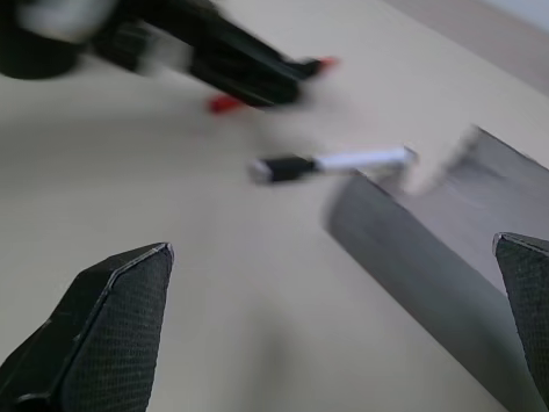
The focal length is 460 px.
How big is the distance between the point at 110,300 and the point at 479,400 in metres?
0.154

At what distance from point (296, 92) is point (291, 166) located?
42 mm

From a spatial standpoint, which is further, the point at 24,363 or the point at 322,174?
the point at 322,174

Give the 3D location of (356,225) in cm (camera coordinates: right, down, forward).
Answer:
(3.9, 0.9, 21.5)

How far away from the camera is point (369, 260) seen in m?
0.214

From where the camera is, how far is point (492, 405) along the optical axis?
0.167 metres

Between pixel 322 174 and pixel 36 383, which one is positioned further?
pixel 322 174

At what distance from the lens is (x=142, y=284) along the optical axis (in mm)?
84

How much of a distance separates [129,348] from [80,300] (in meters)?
0.013

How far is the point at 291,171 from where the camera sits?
0.267 meters

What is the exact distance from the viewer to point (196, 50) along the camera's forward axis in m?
0.237

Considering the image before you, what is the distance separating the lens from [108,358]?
6.8 centimetres

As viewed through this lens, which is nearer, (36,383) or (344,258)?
(36,383)

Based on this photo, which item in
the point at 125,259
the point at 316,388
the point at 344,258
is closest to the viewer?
the point at 125,259

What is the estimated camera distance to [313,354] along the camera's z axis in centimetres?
17.7

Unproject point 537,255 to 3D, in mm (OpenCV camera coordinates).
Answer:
(49, 9, 84)

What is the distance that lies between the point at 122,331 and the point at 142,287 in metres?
0.012

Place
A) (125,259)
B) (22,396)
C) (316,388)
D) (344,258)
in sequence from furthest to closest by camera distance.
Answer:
(344,258) → (316,388) → (125,259) → (22,396)

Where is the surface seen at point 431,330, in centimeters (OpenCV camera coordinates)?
(6.7, 5.3, 19.3)

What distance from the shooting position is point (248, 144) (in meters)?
0.284

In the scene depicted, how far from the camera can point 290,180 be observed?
26.2 cm

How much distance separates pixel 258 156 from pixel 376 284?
109mm
